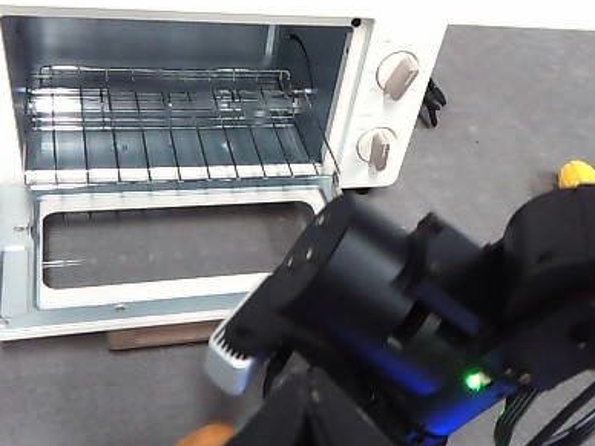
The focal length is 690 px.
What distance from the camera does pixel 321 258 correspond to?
297mm

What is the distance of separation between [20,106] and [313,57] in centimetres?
25.8

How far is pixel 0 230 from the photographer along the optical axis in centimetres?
52.7

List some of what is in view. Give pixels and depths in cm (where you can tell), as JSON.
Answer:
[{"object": "oven", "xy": [174, 131], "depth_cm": 67.2}, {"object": "lowered glass door", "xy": [149, 259]}]

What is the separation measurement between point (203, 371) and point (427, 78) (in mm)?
298

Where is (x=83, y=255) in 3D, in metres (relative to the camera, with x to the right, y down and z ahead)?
(-0.178, 0.027, 0.582)

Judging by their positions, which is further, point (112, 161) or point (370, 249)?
point (112, 161)

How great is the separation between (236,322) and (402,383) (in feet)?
0.284

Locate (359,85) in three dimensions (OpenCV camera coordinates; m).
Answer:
(0.051, -0.113, 0.576)

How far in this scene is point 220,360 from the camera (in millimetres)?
344

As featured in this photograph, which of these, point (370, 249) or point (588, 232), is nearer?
point (588, 232)

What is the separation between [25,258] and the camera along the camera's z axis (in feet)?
1.673

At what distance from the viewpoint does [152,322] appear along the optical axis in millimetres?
485

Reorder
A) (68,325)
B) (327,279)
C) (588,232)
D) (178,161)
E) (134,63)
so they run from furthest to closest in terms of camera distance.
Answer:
1. (134,63)
2. (178,161)
3. (68,325)
4. (327,279)
5. (588,232)

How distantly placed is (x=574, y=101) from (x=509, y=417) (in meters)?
0.676

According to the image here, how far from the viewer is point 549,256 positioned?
264 mm

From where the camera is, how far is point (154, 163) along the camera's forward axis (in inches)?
24.82

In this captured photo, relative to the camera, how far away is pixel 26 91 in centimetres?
62.4
